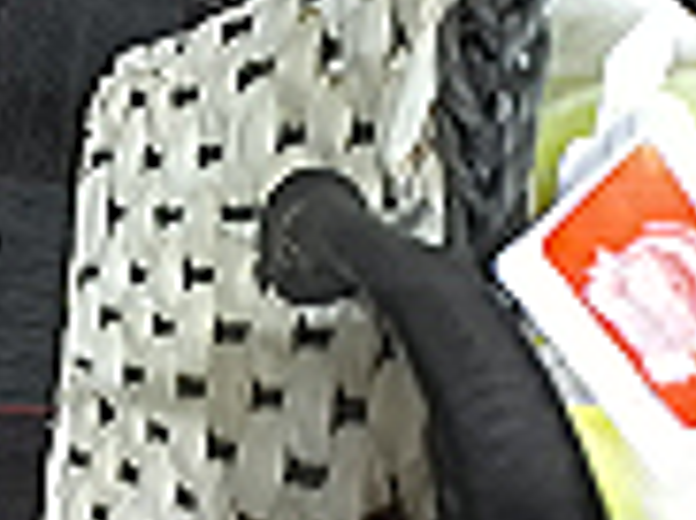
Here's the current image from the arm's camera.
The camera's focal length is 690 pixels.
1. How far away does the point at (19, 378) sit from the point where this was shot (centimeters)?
Estimated at 56.5 cm.
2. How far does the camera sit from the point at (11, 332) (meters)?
0.561 m or so.
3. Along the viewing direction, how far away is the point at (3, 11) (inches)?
It's about 22.1 in away.
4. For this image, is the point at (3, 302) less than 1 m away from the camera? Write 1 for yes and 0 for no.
1
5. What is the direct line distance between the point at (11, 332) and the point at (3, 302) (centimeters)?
I'd say 2.7 cm.
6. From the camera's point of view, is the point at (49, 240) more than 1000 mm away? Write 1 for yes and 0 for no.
0
